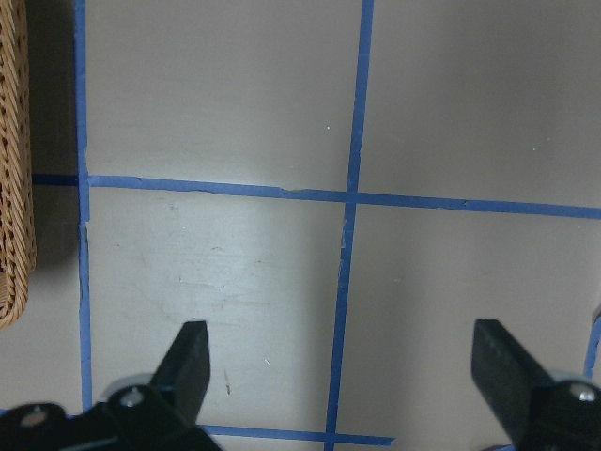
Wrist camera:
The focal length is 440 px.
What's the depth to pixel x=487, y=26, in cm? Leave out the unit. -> 36.4
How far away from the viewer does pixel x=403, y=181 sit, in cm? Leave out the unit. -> 38.7
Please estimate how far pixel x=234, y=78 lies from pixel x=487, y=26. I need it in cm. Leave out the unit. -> 21.6
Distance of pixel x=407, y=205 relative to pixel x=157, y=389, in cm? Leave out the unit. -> 31.6
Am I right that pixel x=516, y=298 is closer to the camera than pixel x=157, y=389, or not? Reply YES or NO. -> NO
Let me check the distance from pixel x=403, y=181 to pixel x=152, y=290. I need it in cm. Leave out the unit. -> 24.9
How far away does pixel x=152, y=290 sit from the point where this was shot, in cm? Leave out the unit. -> 40.6
